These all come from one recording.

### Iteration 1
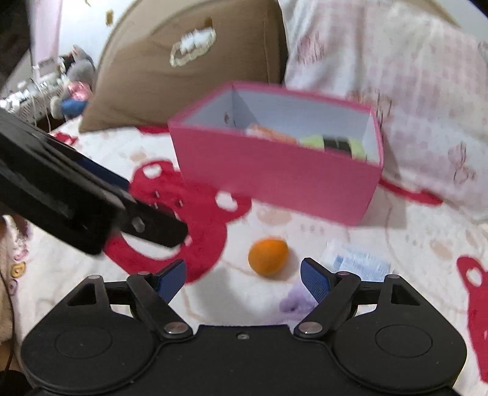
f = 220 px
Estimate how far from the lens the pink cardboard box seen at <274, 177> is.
approx. 28.5 cm

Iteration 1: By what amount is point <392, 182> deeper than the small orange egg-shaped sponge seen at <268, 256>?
approx. 11.0 cm


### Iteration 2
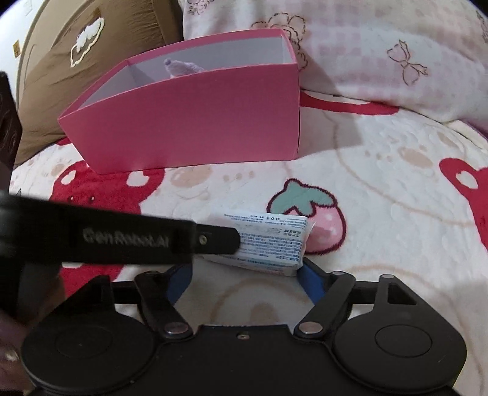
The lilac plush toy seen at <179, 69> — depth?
approx. 25.2 cm

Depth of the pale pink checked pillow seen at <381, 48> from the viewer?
approx. 23.2 cm

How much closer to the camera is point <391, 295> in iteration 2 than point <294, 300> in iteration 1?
12.7 cm

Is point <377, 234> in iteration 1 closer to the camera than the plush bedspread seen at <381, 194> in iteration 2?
no

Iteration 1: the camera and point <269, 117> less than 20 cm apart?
no

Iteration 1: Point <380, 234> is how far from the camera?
approx. 27.3 cm

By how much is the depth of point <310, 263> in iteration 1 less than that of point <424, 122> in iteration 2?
12.6 cm

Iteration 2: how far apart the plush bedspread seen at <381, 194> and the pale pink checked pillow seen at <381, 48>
approx. 25.4 cm

